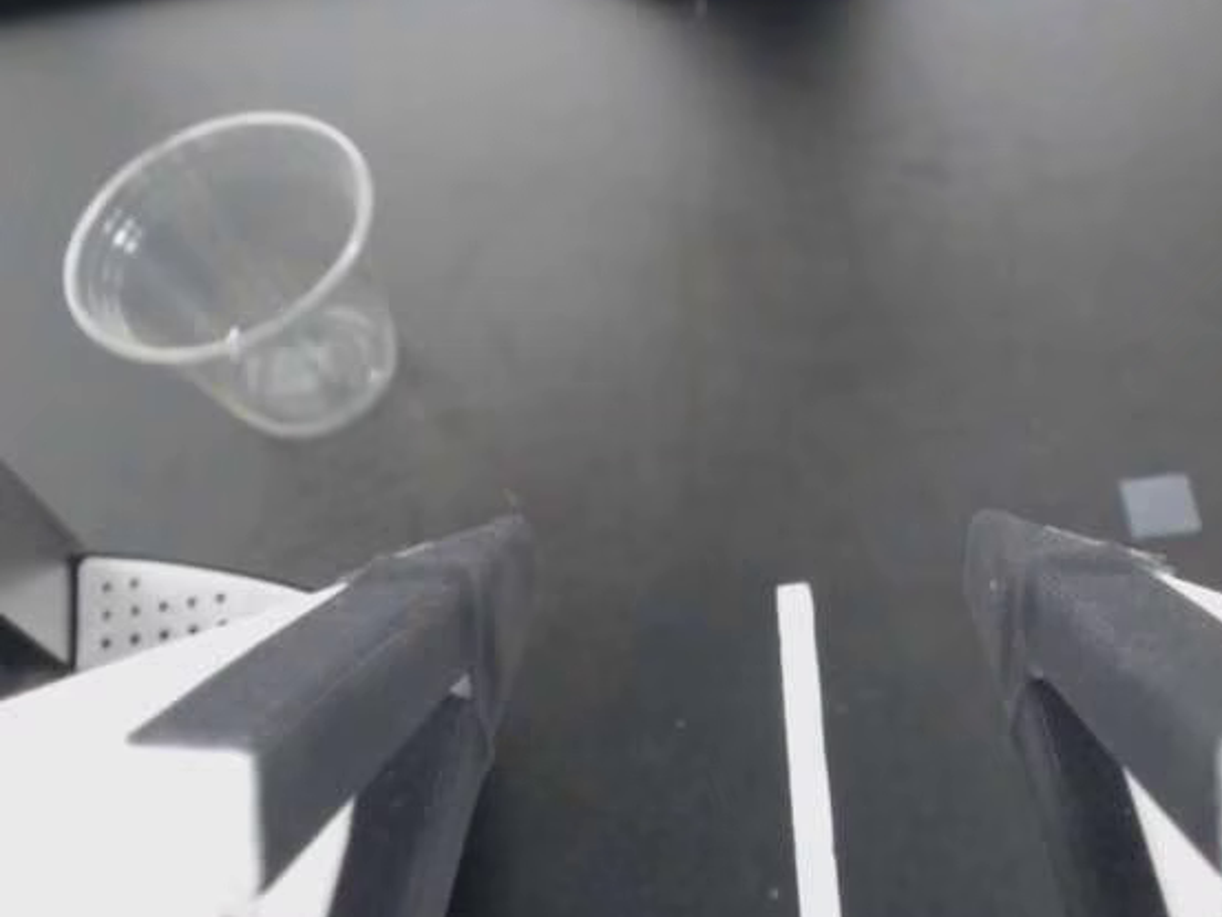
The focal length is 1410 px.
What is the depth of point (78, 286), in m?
0.404
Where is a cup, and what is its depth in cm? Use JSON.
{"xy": [233, 268], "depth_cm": 46.5}
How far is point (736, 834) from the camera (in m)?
0.365
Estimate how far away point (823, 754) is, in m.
0.372
